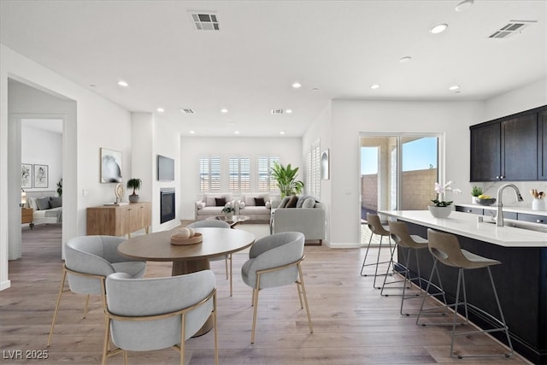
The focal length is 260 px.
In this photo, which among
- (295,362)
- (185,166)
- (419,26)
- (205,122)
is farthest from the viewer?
(185,166)

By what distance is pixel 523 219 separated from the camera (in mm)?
3693

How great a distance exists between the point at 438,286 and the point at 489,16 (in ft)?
8.97

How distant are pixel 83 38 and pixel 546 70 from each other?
596 cm

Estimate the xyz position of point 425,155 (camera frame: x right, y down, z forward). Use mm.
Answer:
(3024, -545, 5266)

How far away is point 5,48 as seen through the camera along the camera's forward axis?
3090 millimetres

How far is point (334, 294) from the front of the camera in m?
2.95

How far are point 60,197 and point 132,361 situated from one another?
8380 millimetres

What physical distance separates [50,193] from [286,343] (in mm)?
9312

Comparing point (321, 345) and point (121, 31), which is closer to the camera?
point (321, 345)

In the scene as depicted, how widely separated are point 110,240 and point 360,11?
10.2 ft

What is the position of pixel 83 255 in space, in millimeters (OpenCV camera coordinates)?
(-1335, 510, 1854)

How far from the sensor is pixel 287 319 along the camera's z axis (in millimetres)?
2416

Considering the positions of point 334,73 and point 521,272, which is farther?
point 334,73

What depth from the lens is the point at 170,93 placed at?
184 inches

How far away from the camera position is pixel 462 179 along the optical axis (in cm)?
512

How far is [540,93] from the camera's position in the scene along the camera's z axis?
159 inches

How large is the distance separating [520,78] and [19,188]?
320 inches

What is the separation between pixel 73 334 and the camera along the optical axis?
2.17 meters

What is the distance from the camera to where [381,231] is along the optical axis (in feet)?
10.6

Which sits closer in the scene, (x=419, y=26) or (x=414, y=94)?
(x=419, y=26)

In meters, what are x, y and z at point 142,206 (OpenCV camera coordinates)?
(-2.70, 0.49, 5.44)

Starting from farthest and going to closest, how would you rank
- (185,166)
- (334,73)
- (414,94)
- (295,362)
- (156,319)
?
(185,166) → (414,94) → (334,73) → (295,362) → (156,319)
